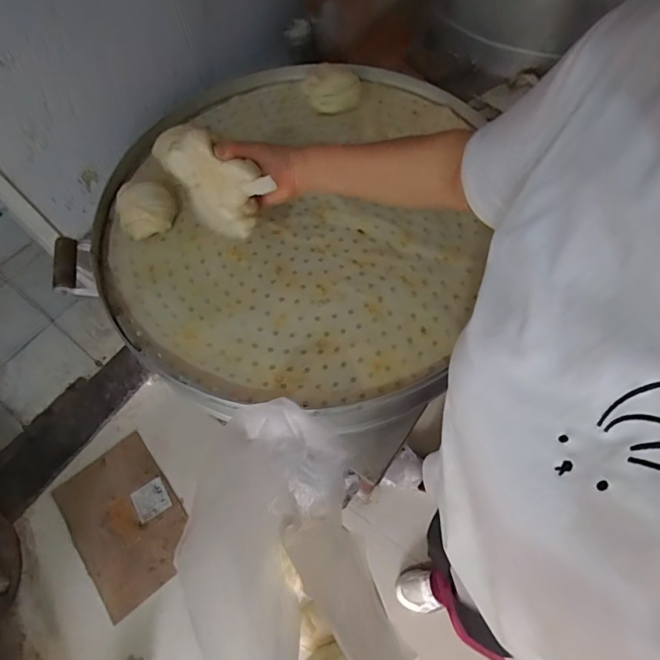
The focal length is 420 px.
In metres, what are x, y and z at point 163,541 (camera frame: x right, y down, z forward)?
(-0.484, 0.613, 1.230)

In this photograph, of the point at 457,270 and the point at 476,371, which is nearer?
the point at 476,371

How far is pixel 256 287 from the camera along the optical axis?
65.3cm

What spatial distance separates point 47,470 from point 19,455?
112mm

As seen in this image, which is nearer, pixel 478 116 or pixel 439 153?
pixel 439 153

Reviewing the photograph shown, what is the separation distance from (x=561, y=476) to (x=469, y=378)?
7.8 cm

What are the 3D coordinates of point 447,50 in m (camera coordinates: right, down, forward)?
(0.230, -0.546, 0.829)

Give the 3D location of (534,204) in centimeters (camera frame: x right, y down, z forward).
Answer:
(12.5, -7.7, 26.0)

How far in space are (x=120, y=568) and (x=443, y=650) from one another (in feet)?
2.950

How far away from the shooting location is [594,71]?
9.09 inches

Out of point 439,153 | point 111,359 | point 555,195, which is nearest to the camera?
point 555,195

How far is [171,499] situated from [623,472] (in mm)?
1317

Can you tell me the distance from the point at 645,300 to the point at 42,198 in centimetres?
85.8

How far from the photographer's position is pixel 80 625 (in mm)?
1182

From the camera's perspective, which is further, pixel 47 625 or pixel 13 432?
pixel 13 432

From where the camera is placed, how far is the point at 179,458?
133.9 cm

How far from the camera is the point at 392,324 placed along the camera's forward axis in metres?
0.617

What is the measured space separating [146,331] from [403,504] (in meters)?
0.894

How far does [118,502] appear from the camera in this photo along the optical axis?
4.185 ft

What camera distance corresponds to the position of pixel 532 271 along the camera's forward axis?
0.253 metres

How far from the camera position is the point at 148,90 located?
0.853m

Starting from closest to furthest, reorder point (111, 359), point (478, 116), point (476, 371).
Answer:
point (476, 371), point (478, 116), point (111, 359)

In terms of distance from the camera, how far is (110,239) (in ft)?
2.411
